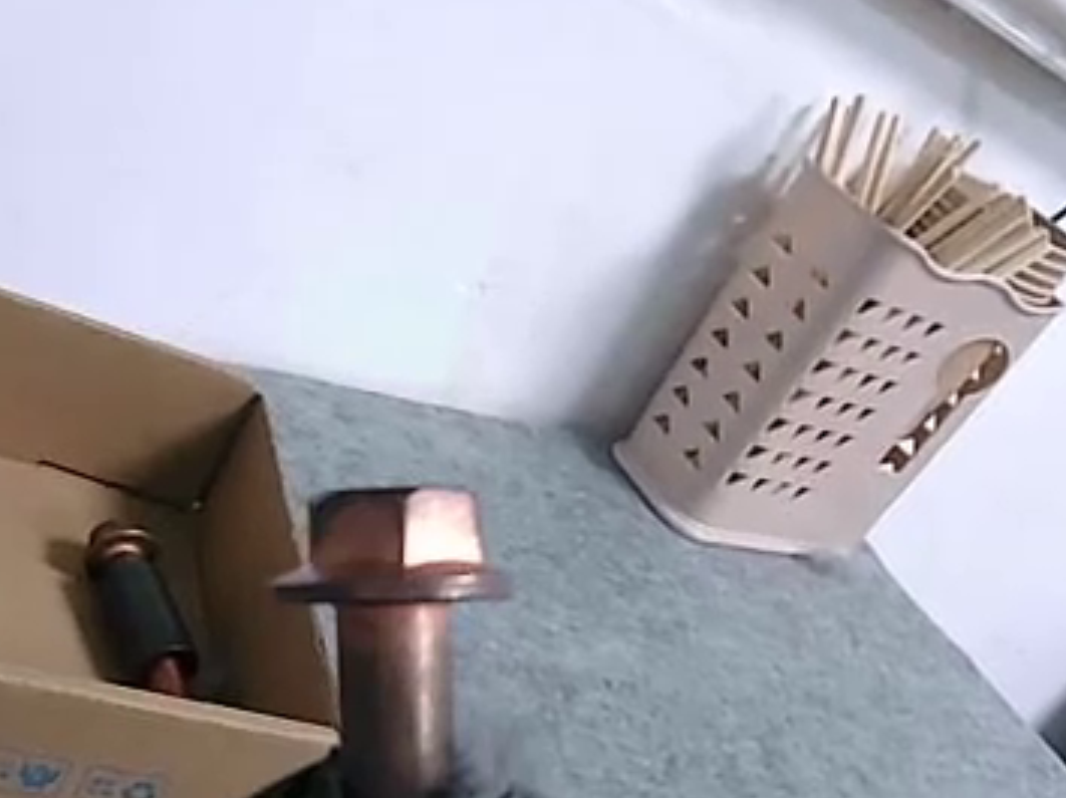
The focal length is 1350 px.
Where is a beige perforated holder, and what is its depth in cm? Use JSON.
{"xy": [838, 359], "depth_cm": 57.7}
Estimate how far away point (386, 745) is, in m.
0.114
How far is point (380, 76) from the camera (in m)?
0.478
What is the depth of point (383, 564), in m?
0.106
